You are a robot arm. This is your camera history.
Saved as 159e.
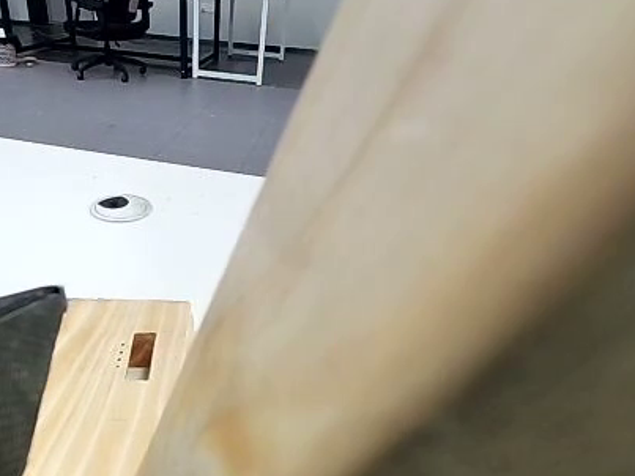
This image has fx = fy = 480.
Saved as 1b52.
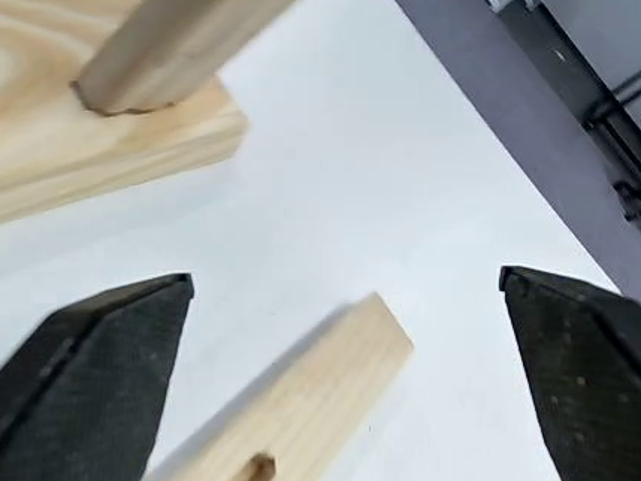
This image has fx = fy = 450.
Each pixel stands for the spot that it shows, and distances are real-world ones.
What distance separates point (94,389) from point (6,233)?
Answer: 0.128 m
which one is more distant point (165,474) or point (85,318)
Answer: Point (165,474)
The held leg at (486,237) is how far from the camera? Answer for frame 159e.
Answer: 0.053 m
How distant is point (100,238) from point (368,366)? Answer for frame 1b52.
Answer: 0.121 m
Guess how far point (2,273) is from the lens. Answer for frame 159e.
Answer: 0.293 m
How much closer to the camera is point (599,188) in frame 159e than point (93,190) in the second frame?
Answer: 0.134 m
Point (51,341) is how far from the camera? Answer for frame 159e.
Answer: 0.084 m
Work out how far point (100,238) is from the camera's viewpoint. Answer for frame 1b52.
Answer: 0.185 m
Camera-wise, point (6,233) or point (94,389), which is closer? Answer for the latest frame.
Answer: Point (94,389)
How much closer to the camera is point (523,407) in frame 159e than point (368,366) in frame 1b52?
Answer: 0.143 m
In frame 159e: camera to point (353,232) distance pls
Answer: 0.060 m
